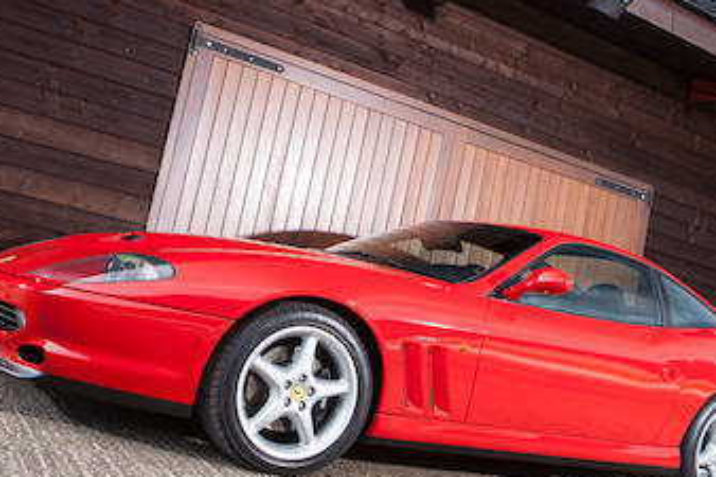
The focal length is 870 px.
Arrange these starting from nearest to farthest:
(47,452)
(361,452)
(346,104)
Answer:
(47,452) < (361,452) < (346,104)

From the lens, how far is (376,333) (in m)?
3.41

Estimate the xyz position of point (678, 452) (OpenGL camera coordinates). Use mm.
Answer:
(1644, -1092, -4508)

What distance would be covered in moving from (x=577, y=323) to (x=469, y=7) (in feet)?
13.4

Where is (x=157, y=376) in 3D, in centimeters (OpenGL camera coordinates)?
(-71, -49, -311)

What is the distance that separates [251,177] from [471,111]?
2143 millimetres

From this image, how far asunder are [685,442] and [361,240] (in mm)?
1963

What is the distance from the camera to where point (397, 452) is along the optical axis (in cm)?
448

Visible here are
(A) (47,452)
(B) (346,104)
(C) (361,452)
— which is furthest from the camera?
(B) (346,104)

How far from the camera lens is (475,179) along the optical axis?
745 centimetres

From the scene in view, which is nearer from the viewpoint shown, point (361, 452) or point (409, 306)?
point (409, 306)

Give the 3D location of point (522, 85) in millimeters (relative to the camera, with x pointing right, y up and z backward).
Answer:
(1468, 1366, -7708)

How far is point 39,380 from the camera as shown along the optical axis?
3.13 meters

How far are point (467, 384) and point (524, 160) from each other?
14.5ft

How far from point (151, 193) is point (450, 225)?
8.01 feet

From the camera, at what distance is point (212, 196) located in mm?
6297

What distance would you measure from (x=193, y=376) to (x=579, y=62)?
19.6 ft

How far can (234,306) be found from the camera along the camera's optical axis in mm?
3164

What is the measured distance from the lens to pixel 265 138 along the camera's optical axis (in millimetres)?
6444

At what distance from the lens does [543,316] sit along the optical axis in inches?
155

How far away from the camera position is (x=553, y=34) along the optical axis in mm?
7867

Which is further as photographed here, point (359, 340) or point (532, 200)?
point (532, 200)

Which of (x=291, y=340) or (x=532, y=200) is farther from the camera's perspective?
(x=532, y=200)
